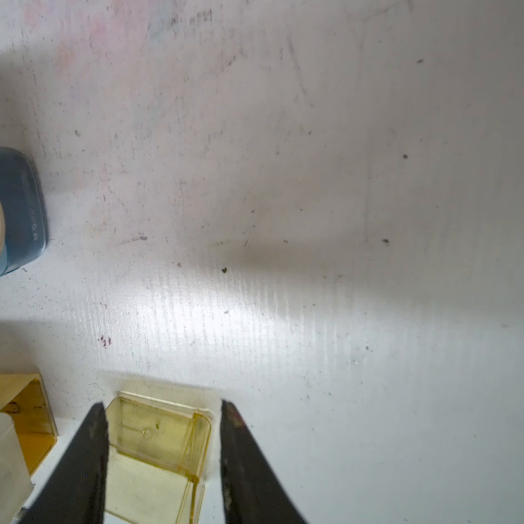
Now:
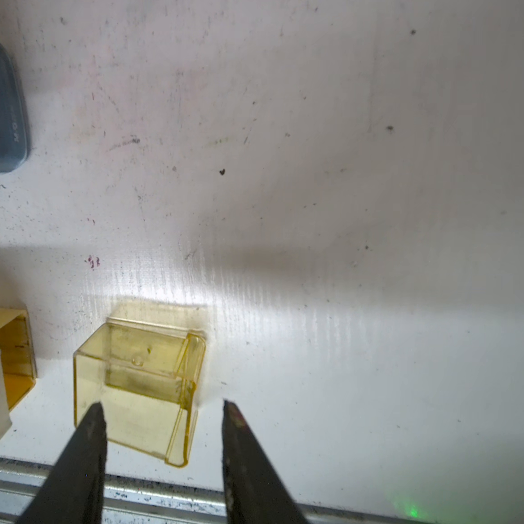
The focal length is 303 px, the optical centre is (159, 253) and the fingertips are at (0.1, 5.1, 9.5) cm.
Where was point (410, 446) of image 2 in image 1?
out of view
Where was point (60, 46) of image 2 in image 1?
[75, 155]
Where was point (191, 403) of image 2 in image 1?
[198, 477]
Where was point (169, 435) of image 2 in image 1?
[177, 511]
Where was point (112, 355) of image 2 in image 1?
[123, 426]
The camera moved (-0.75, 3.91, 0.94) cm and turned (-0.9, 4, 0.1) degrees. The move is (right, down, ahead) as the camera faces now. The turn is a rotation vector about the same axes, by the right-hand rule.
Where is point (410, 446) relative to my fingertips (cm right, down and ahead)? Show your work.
In image 1: out of view, so can't triangulate
Depth by eye ≈ 14.8 cm
Right of the camera ≈ 12.3 cm
Down from the camera ≈ 8.8 cm
From the fingertips = (right, down, depth) - fingertips = (12.3, 8.8, 14.8) - (0.1, 5.1, 9.5) = (12.2, 3.7, 5.3) cm
Between the fingers? no
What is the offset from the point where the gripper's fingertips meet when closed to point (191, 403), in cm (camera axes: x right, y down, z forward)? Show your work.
In image 1: (198, 477)
Lens distortion: small, but non-square pixels can throw off triangulation
Depth by eye ≈ 14.9 cm
Right of the camera ≈ 1.6 cm
Down from the camera ≈ 6.9 cm
From the fingertips = (right, down, depth) - fingertips = (1.6, 6.9, 14.9) - (0.1, 5.1, 9.5) = (1.5, 1.8, 5.4) cm
Between the fingers? no
